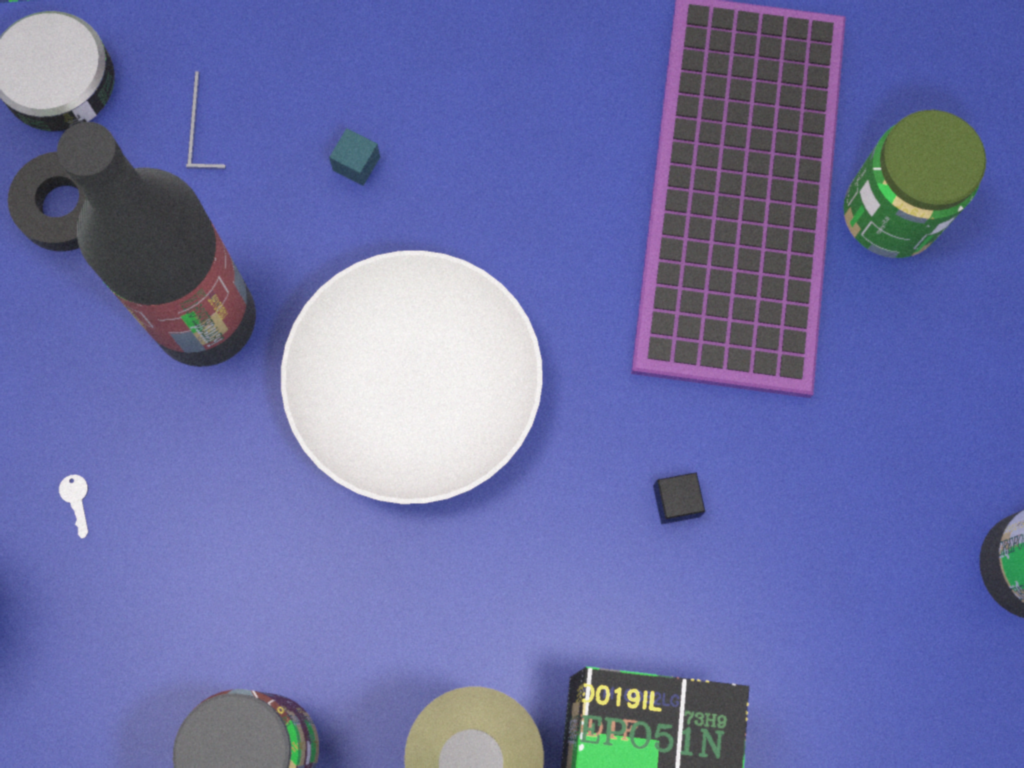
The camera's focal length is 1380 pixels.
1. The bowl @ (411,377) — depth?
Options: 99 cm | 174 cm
99 cm
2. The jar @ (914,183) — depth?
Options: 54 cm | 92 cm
92 cm
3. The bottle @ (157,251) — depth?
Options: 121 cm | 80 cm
80 cm
